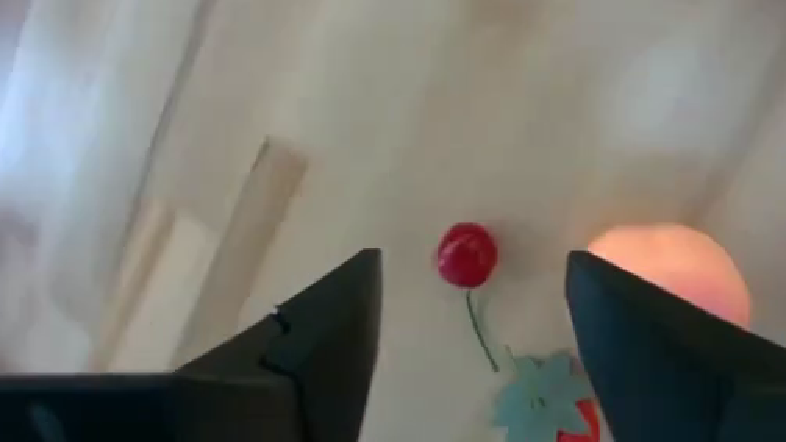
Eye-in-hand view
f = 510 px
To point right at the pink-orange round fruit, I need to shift six centimetres to the right and two centimetres down.
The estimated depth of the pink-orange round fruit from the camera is sixteen centimetres.
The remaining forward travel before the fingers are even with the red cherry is seven centimetres.
